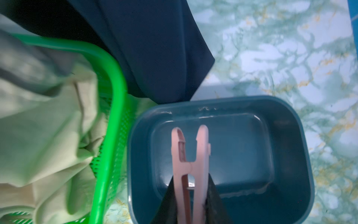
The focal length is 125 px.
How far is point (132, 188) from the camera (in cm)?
16.1
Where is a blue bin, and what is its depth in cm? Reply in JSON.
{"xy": [286, 155], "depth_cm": 20.9}
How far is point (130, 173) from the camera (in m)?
0.161
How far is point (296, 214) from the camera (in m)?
0.171
